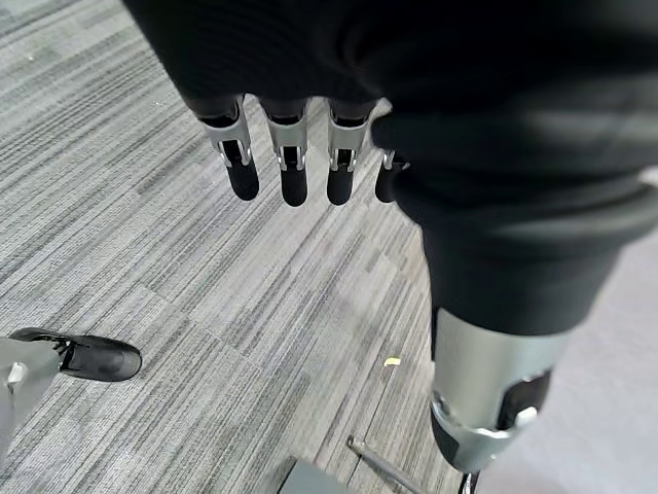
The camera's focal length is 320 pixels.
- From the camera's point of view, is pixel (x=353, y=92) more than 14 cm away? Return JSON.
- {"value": false}
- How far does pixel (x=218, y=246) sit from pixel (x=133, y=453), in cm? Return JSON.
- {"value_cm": 37.8}
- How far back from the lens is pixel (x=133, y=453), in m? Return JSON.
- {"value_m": 0.517}
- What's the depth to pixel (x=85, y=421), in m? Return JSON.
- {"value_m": 0.492}
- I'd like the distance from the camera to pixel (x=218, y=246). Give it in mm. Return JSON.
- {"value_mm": 652}
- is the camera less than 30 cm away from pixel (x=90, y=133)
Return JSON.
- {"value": false}
